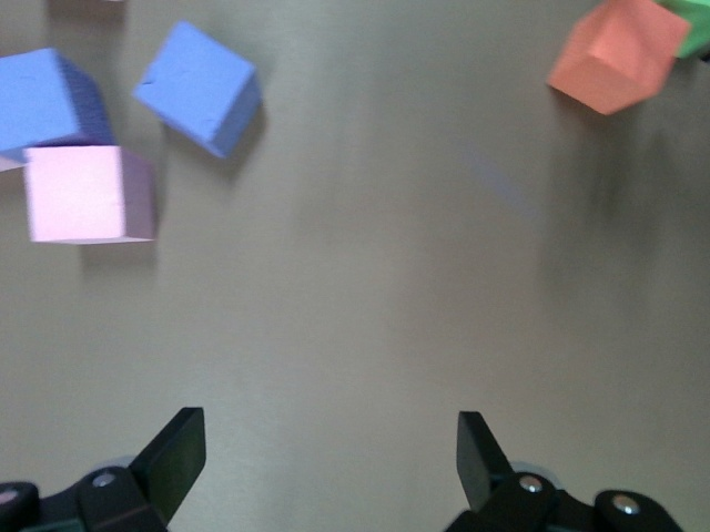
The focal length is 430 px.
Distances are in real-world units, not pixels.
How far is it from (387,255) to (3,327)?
1.050 feet

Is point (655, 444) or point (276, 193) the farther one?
point (655, 444)

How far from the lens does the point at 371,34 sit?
1.188ft

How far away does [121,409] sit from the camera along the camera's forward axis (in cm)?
35.8

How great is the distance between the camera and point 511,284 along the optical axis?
1.265 ft

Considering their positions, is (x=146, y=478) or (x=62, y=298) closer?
(x=146, y=478)

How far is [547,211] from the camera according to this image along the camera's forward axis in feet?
1.26

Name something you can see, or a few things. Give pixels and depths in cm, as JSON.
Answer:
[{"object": "orange block", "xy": [615, 55], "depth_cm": 32.0}, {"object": "pink block", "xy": [84, 194], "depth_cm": 29.1}]

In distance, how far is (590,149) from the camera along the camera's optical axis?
15.17 inches

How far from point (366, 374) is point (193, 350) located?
149 millimetres

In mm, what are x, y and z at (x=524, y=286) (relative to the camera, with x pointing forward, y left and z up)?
(387, -149, -14)

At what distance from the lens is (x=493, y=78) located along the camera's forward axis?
1.225 ft

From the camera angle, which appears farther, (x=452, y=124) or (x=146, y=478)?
(x=452, y=124)

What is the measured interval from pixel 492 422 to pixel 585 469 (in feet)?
0.34

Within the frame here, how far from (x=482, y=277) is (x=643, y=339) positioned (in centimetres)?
17.0

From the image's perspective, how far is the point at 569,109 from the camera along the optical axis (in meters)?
0.38

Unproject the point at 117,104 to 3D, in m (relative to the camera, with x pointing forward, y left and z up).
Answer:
(0.346, 0.196, 0.135)

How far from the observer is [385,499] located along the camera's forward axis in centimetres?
38.5
